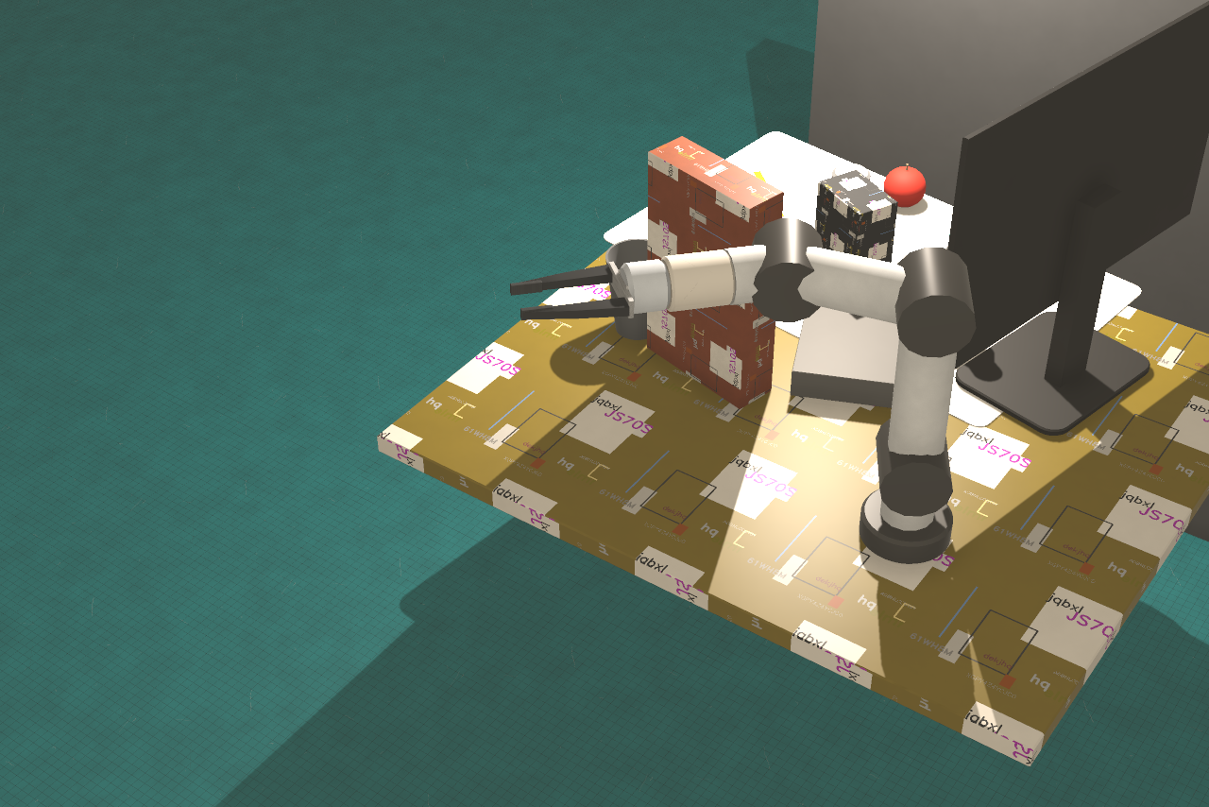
(1) need distance the monitor @ (1075, 220) to the spot at (802, 366)
I need it in m.
Solution: 0.38 m
(2) how far away is the spot at (512, 558) from the camera in this shot
I need it in m.
Solution: 2.94 m
(3) Depth-wise, which is further back, the spot at (580, 309) or the spot at (802, 366)?
Solution: The spot at (802, 366)
(4) Give the 3D distance separating the box @ (708, 220) and the spot at (694, 359). I need it in m.
Solution: 0.22 m
